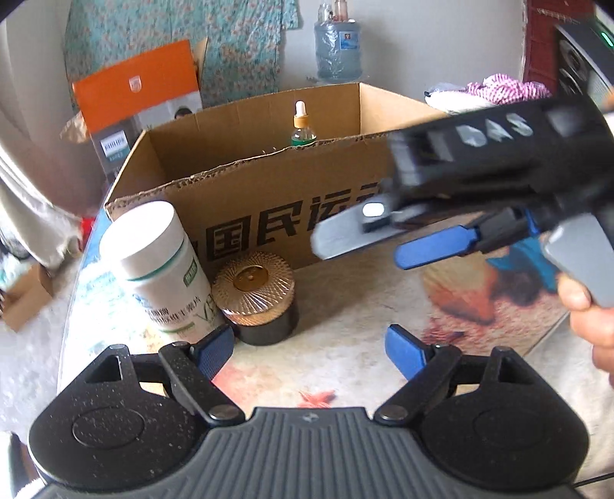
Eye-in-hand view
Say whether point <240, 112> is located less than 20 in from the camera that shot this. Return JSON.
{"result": true}
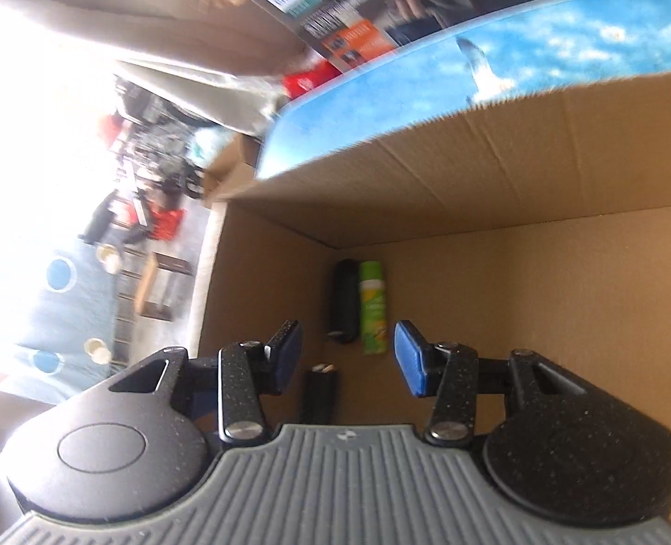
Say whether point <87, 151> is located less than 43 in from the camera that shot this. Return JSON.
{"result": false}
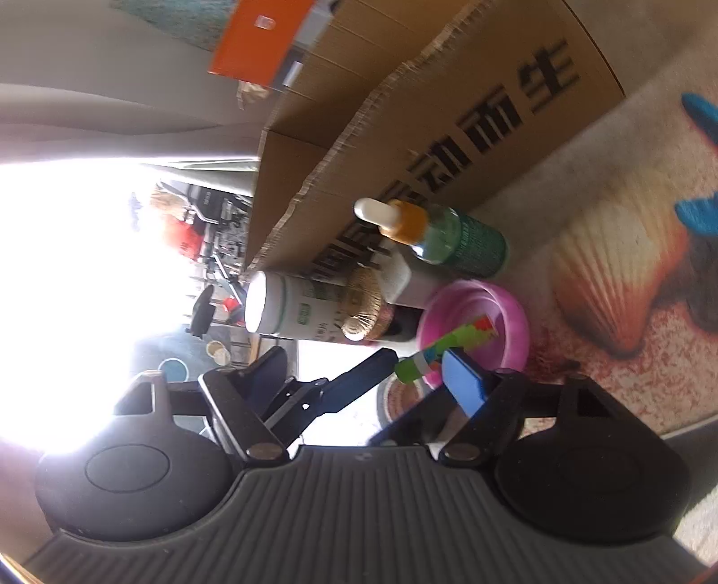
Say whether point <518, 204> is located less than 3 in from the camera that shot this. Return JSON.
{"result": false}
